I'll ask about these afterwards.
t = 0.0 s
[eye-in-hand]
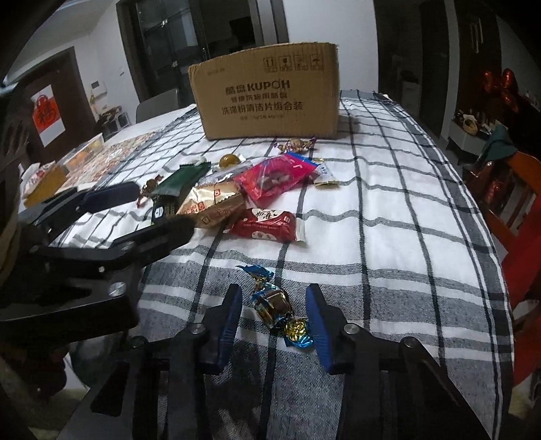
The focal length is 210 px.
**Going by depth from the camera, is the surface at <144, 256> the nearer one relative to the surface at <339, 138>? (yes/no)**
yes

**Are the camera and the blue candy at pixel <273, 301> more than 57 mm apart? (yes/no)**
yes

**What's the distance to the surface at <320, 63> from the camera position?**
around 199 mm

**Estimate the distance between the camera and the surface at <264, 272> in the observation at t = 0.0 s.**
around 131 mm

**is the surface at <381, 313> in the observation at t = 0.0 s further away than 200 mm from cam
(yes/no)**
no

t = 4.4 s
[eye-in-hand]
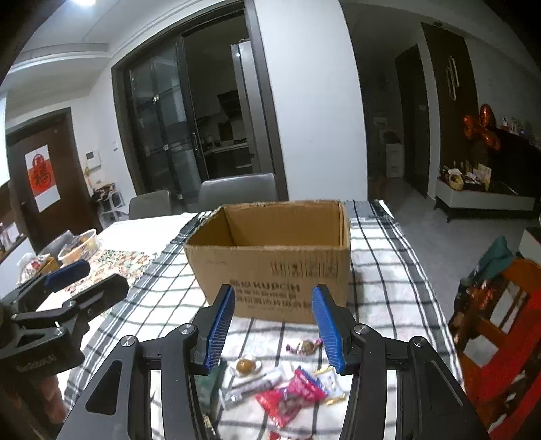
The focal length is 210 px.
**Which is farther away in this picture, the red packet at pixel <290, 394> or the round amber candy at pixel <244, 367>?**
the round amber candy

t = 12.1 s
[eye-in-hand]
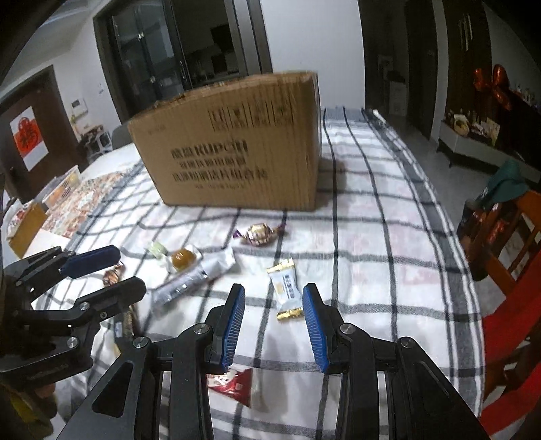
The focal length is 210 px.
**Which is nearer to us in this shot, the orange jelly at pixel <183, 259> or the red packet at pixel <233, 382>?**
the red packet

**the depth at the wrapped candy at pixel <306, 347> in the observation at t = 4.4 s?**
around 261 mm

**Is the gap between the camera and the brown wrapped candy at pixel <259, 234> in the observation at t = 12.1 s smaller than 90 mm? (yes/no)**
no

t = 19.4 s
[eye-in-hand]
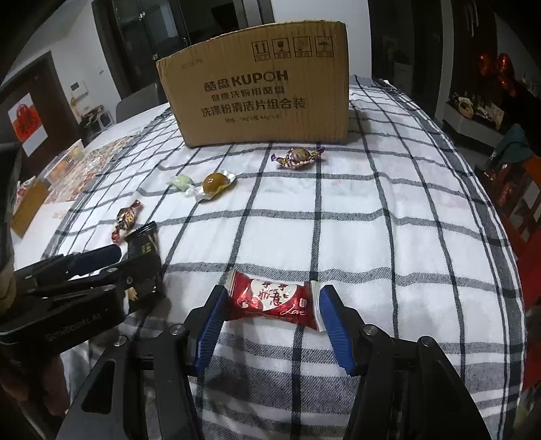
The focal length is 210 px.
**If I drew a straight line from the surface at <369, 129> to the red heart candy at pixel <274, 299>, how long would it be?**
around 271 mm

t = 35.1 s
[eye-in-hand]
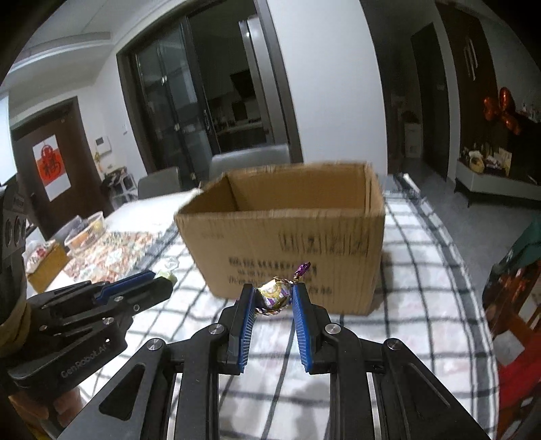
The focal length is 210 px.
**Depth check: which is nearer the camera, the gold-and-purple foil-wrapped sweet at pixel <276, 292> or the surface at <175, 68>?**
the gold-and-purple foil-wrapped sweet at pixel <276, 292>

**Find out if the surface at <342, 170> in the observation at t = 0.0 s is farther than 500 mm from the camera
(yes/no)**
no

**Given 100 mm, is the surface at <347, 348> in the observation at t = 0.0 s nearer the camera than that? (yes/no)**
yes

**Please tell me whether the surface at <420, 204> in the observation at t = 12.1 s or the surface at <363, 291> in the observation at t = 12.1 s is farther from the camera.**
the surface at <420, 204> in the observation at t = 12.1 s

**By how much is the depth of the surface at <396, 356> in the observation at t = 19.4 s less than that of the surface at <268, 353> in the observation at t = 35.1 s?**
162 mm

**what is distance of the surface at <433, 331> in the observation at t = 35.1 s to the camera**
around 182 mm

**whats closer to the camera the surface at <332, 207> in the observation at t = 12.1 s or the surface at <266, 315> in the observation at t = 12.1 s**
the surface at <266, 315> in the observation at t = 12.1 s

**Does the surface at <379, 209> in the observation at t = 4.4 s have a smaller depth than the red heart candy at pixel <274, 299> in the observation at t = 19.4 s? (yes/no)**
no

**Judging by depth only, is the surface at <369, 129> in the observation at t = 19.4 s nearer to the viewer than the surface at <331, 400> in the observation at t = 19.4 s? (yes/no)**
no

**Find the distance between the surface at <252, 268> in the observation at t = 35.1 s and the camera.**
around 236 mm

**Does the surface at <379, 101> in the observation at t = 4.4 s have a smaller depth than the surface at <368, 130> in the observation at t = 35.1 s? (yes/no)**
no

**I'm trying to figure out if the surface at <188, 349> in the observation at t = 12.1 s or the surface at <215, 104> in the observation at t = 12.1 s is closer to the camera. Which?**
the surface at <188, 349> in the observation at t = 12.1 s

